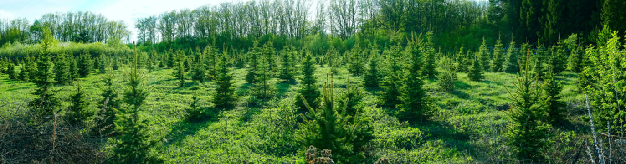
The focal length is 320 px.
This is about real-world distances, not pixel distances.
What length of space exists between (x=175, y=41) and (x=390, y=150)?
39.0 meters

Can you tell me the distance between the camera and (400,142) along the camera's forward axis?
6.59 m

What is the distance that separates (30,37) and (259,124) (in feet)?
160

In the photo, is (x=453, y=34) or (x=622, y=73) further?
(x=453, y=34)

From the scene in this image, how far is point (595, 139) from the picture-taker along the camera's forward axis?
12.6 ft

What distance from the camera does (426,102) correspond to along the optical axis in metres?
7.66

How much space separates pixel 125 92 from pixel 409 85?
5.76 meters

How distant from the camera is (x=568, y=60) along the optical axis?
13.8 metres

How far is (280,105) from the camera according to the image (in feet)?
31.3

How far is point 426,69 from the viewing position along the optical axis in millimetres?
11570

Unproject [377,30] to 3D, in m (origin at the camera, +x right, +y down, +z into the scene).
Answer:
(7.30, -5.85, 36.38)

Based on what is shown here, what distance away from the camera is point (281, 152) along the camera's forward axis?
6340 mm

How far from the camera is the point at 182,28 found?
144ft

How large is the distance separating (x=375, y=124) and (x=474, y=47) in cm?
2351

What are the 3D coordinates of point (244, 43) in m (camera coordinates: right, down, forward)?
(-7.80, -4.38, 36.53)

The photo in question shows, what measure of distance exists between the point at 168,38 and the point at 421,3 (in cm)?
3294

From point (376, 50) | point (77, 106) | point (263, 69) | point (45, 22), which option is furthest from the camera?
point (45, 22)

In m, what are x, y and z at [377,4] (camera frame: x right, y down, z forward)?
(7.68, -9.19, 38.03)

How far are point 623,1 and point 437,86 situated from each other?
11.3 m

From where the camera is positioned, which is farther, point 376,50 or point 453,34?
point 453,34

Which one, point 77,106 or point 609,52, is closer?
point 609,52

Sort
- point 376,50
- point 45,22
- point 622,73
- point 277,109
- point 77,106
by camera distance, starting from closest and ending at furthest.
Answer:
point 622,73 < point 77,106 < point 277,109 < point 376,50 < point 45,22

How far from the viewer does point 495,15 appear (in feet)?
105
